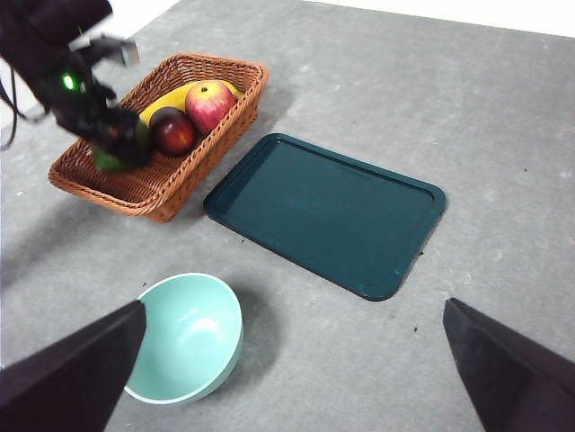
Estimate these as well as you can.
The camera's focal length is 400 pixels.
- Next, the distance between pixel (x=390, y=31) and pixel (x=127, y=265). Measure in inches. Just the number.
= 22.5
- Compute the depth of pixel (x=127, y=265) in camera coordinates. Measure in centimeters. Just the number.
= 48.8
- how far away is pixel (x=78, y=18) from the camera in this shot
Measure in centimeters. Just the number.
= 38.8
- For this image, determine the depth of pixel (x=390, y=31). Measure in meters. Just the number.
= 0.707
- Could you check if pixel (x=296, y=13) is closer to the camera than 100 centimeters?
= Yes
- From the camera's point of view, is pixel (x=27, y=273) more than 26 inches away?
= No
